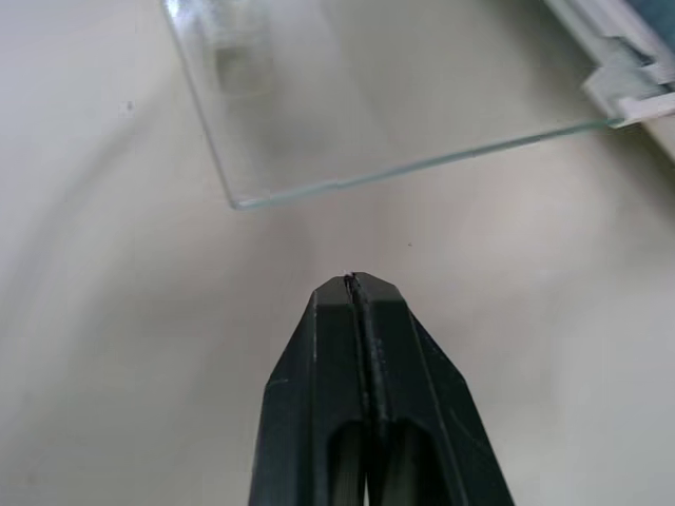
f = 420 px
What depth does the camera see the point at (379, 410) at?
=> 58 mm
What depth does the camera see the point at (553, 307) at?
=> 129 mm
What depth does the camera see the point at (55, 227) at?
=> 125 mm
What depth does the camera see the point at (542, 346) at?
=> 121 mm
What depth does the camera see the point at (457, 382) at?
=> 64 mm
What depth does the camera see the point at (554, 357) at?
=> 120 mm
